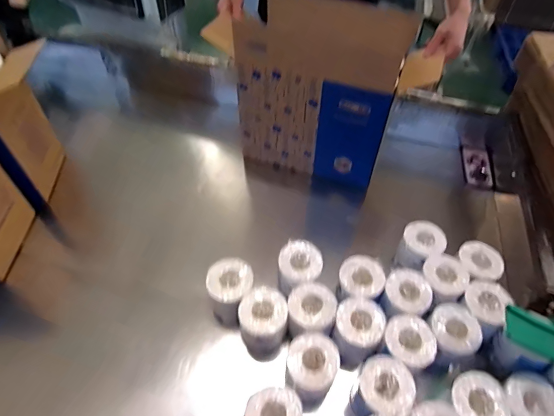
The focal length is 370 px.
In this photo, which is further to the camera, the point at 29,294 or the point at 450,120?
the point at 450,120

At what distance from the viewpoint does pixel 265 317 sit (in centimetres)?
74.3

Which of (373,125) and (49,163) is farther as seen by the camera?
(49,163)

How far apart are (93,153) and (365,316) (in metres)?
1.69

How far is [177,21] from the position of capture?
2.61 meters

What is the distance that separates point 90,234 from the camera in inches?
43.05

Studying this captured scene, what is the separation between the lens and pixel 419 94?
1190 mm

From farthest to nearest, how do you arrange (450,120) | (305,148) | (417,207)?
(417,207) > (450,120) > (305,148)

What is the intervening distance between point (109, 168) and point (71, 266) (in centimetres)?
103.3

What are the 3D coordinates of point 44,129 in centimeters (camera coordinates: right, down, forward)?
(-62.8, -21.2, 105.2)

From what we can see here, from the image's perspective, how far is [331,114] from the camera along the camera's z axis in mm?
958

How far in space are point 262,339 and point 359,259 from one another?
272mm

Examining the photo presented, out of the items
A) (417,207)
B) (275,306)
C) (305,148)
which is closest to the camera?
(275,306)

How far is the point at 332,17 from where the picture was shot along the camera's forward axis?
2.760 ft

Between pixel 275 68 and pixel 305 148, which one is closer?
pixel 275 68

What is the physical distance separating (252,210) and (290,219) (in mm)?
123

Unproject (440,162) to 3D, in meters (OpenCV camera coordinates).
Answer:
(0.629, -0.175, 1.407)

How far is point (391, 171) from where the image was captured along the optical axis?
1.55m

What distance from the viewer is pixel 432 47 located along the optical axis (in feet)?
3.02

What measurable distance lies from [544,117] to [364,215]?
82.9cm

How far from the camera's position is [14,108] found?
0.91 meters

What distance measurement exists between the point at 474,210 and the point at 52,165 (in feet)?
4.36

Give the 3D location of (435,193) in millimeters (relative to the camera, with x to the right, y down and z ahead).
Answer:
(623, -58, 1434)
